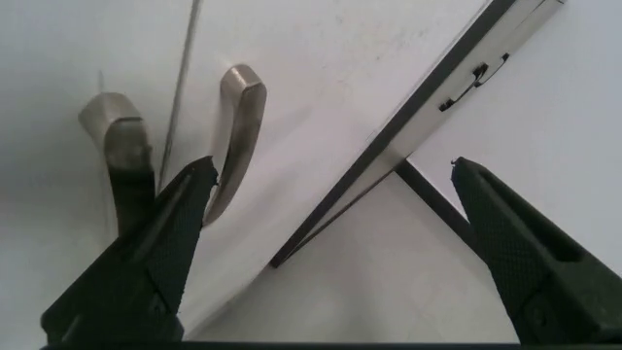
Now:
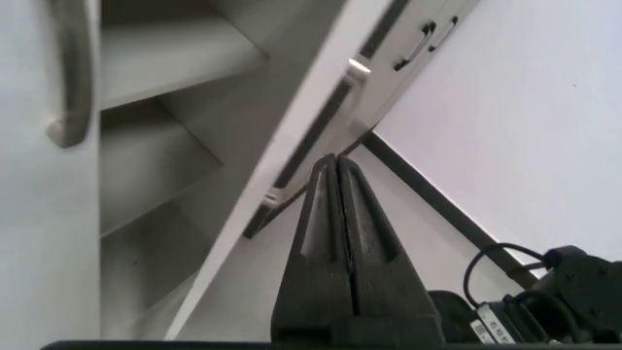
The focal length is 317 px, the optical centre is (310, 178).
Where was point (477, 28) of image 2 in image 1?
[529, 64]
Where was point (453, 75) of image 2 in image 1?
[498, 111]
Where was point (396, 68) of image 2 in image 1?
[441, 109]
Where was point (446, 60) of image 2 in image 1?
[492, 95]
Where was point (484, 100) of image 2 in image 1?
[531, 139]
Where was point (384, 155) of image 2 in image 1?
[417, 185]
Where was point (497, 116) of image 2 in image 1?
[544, 157]
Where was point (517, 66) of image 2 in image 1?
[572, 107]
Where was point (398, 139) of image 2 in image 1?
[434, 171]
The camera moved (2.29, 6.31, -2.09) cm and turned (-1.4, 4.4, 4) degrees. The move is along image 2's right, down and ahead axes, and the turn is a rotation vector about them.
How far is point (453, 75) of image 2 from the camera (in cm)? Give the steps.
Match in image 1: (498, 111)
Lens distortion: small
With the camera's turn undone = (498, 111) rotated by (1.4, -4.4, -4) degrees = (462, 94)
Parallax in y = 94 − 75 = 19 px
Pixels from centre = 94 − 178 = -84 px
Depth = (focal length × move down − pixels from centre × move ahead) / parallax = (317 × 6.31 − (-84) × (-2.09)) / 19 = (2000.27 − 175.56) / 19 = 1824.71 / 19 = 96.0 cm
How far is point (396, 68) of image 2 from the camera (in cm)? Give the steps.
Match in image 1: (441, 109)
Lens distortion: small
With the camera's turn undone = (441, 109) rotated by (1.4, -4.4, -4) degrees = (409, 95)
Parallax in y = 95 − 68 = 27 px
Pixels from centre = 95 − 178 = -83 px
Depth = (focal length × move down − pixels from centre × move ahead) / parallax = (317 × 6.31 − (-83) × (-2.09)) / 27 = (2000.27 − 173.47) / 27 = 1826.8 / 27 = 67.7 cm
